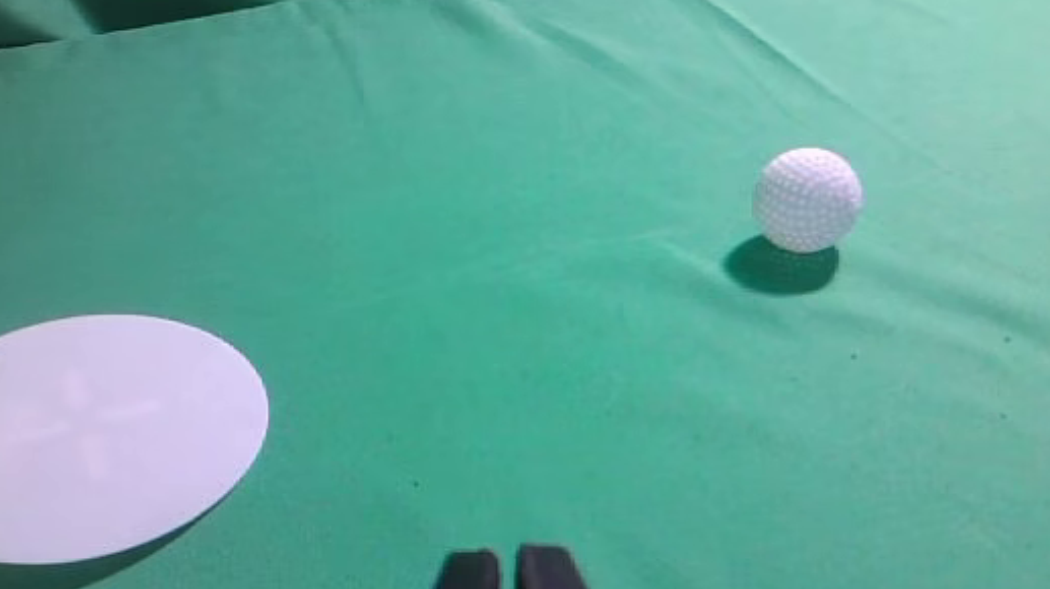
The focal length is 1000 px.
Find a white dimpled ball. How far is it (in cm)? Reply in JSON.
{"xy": [807, 191], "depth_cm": 36.7}
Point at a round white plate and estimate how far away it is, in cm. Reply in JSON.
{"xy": [76, 437], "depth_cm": 33.1}
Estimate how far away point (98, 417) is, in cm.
33.8
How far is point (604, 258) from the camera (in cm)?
40.4
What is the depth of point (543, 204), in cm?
44.1
